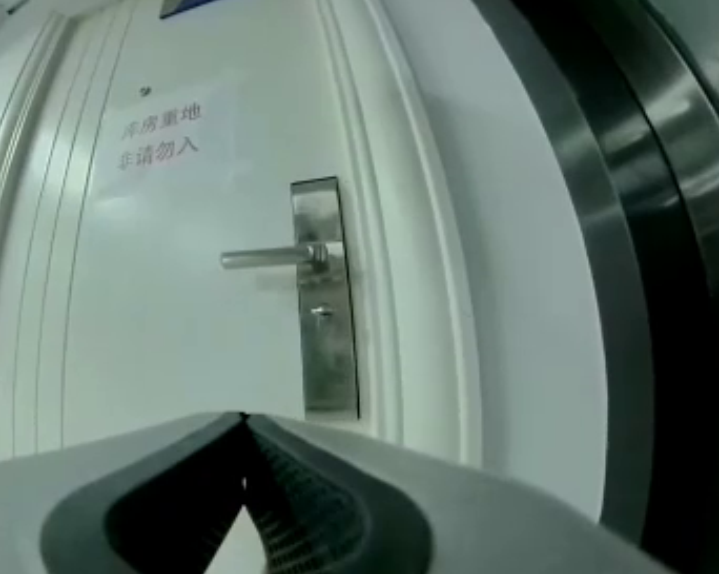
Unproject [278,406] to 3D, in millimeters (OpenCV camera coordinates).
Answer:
(-100, 162, 405)

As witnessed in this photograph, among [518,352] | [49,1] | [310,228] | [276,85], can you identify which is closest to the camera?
[518,352]

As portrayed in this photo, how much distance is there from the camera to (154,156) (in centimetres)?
46.4

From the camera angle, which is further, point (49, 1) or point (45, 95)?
point (49, 1)

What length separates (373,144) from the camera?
42.7 centimetres

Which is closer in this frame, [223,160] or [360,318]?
[360,318]

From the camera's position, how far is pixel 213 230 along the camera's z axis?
44.3 centimetres

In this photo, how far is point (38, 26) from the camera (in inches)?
20.80

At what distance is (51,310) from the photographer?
0.410 meters

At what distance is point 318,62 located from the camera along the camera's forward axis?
0.500 meters

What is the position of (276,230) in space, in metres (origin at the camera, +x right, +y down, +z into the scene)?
(-0.118, -0.082, 0.445)

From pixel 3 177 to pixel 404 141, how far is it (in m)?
0.923

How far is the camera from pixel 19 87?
447 mm

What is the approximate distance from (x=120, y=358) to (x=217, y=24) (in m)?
0.747

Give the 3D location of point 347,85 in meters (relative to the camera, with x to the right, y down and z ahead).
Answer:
(-0.001, -0.315, 0.451)

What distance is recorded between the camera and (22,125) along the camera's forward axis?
44.7 centimetres

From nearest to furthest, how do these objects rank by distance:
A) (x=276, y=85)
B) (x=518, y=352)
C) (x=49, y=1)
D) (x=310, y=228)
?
1. (x=518, y=352)
2. (x=310, y=228)
3. (x=276, y=85)
4. (x=49, y=1)

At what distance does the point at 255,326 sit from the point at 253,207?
0.183 meters

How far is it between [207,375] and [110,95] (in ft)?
2.228

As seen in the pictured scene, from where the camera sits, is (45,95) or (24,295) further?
(45,95)

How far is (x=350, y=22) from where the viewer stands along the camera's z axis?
468mm

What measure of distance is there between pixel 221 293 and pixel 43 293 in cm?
40.6

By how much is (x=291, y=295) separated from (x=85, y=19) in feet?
3.921
